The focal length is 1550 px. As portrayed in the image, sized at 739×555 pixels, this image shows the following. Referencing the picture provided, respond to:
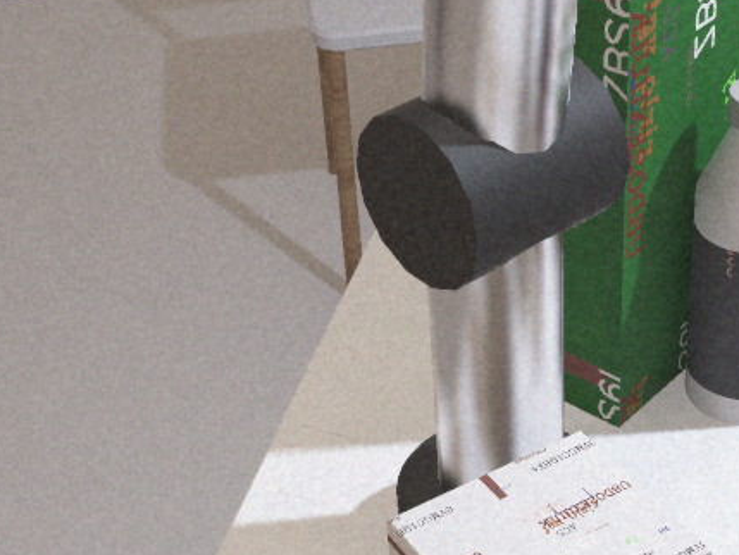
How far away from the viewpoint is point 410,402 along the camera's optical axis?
2.458 ft

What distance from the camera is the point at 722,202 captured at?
26.02 inches

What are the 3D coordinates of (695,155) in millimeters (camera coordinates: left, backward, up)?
(-144, -683, 54)

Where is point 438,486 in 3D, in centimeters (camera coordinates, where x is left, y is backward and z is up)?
(-2.9, -64.9, -8.7)

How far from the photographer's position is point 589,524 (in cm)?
49.9

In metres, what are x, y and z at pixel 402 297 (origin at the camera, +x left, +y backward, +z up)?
(-0.017, -0.820, -0.010)

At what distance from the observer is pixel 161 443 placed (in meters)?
2.159

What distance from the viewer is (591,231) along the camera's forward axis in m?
0.673

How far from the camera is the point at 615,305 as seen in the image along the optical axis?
684 mm

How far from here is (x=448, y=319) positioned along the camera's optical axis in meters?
0.581

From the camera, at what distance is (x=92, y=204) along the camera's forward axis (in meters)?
2.685

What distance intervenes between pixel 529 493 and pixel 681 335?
0.248 meters

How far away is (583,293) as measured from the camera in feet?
2.282
